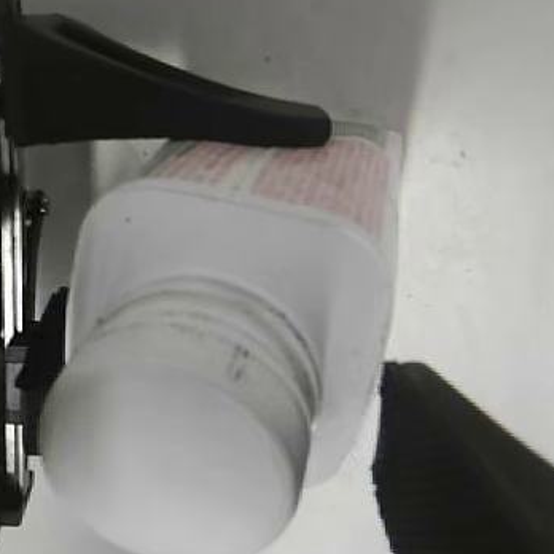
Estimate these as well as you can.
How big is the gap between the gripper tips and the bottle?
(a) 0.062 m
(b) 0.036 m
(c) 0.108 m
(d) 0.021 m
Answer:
d
